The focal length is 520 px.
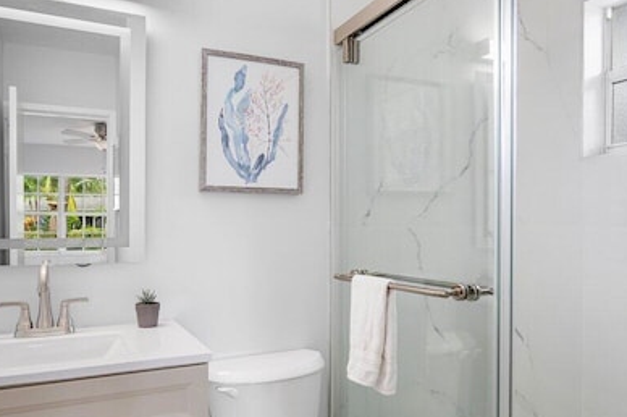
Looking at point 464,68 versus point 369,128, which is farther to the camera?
point 369,128

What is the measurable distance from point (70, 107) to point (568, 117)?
4.74 feet

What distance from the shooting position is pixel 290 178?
1.99 metres

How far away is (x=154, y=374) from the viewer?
1.28 m

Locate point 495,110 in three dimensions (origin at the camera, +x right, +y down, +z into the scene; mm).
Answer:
(464, -249, 1374)

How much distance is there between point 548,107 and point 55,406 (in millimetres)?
1416

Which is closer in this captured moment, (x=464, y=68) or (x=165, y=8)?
(x=464, y=68)

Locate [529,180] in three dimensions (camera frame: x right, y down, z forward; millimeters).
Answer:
(539, -69, 1340)

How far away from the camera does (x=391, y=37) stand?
1847 mm

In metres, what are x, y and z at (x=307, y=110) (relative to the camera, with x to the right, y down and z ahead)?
(-0.03, -0.38, 2.08)

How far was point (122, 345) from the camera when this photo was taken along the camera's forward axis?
4.78 ft

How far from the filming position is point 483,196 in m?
1.40

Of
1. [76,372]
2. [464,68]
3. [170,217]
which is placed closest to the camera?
[76,372]

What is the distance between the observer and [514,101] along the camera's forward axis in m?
1.35

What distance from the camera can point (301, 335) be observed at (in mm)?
2022

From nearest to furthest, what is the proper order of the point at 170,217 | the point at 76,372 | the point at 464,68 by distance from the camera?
the point at 76,372, the point at 464,68, the point at 170,217

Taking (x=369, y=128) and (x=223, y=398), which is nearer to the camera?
(x=223, y=398)

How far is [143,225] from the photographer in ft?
5.61

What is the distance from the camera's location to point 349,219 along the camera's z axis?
2019 millimetres

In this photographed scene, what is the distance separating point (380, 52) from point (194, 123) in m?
0.71

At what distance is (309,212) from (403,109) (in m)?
0.55

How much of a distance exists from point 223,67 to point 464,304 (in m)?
1.16

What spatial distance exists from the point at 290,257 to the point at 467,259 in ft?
2.50
